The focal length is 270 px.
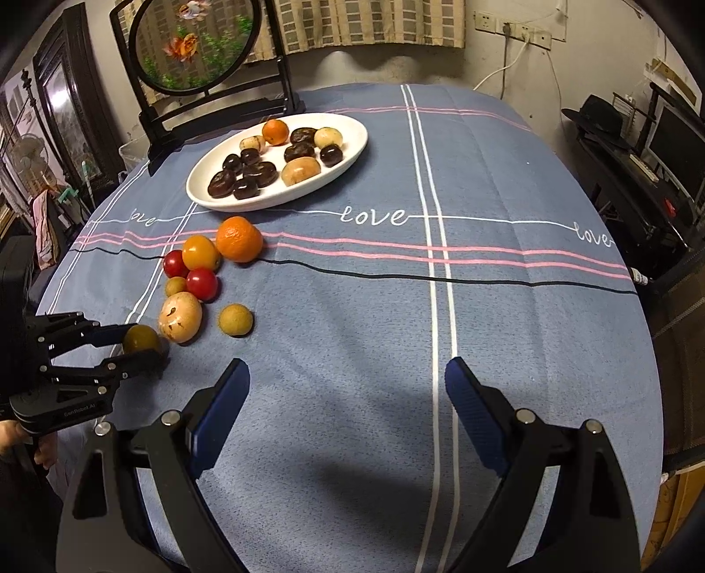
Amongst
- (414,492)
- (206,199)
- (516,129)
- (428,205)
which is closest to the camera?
(414,492)

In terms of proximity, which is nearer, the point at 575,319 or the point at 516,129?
the point at 575,319

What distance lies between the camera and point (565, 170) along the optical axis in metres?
0.282

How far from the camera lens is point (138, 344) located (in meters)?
0.169

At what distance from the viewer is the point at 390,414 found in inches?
6.02

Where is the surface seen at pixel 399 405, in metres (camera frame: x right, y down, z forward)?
(0.031, 0.073, 0.156)

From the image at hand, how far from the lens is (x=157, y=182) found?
1.316 ft

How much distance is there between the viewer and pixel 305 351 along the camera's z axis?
7.32 inches

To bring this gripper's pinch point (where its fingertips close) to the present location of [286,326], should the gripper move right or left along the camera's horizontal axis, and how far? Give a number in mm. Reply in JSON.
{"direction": "left", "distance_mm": 49}

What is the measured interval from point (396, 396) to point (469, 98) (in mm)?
563

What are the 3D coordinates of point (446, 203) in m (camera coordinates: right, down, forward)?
(0.097, -0.085, 0.250)

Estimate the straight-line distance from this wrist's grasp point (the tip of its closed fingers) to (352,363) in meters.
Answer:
0.050

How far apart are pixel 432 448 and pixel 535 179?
31.7cm

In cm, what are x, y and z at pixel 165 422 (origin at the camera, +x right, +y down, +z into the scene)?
(-5.7, 4.2, 6.2)

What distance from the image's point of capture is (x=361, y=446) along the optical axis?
14.4cm

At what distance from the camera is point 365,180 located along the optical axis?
0.292 meters

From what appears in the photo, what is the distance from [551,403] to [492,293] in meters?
0.096

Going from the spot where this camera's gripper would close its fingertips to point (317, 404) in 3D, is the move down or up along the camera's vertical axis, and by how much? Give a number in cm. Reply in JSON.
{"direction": "down", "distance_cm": 3.9}

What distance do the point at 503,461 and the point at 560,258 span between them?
21.4cm

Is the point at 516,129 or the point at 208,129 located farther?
the point at 208,129

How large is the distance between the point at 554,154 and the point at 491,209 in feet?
0.839

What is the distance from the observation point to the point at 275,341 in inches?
7.64

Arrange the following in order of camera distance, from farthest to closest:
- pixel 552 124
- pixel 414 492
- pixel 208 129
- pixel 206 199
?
pixel 552 124 → pixel 208 129 → pixel 206 199 → pixel 414 492

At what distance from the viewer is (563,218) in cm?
21.8

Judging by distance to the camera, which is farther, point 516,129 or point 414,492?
point 516,129

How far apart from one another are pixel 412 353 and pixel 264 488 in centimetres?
13.6

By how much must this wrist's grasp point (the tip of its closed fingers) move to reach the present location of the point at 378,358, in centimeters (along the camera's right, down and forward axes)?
(1.9, 1.1, 4.8)
